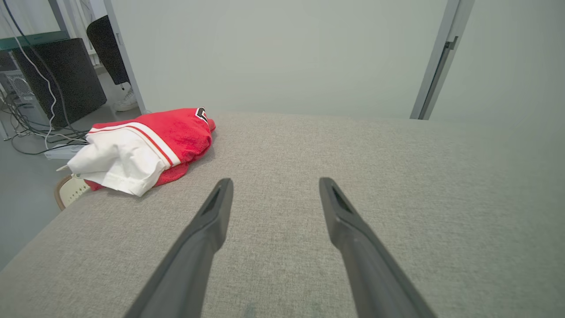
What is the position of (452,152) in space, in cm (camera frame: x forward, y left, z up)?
(30.6, -24.9, 2.4)

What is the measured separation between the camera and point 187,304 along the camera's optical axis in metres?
0.058

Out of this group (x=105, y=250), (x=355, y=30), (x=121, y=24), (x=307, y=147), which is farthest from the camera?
(x=121, y=24)

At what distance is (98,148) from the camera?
24.4 centimetres

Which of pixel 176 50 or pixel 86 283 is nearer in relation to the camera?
pixel 86 283

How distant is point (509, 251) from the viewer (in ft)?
0.580

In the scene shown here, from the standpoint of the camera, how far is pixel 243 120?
427 millimetres

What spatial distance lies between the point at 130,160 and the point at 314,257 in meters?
0.228

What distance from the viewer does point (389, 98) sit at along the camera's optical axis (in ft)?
2.234

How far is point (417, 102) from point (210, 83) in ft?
2.251

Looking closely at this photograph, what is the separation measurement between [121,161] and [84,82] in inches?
54.70

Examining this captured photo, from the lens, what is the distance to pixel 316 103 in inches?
28.55

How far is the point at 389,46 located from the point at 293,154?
0.528 meters

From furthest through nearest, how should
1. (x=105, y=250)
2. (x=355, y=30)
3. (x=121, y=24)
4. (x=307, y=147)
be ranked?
(x=121, y=24) → (x=355, y=30) → (x=307, y=147) → (x=105, y=250)

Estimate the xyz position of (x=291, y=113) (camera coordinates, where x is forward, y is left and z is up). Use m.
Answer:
(0.754, -0.035, 0.193)

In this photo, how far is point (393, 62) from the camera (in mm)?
621

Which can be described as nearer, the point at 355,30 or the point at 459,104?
the point at 355,30

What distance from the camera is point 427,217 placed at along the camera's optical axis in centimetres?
20.9

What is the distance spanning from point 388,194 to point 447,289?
10.0cm

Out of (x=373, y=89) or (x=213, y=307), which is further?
(x=373, y=89)

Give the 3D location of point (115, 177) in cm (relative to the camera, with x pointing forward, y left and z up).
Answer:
(24.9, 19.6, -1.1)

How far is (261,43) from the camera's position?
0.639m

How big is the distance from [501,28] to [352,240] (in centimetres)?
84.0
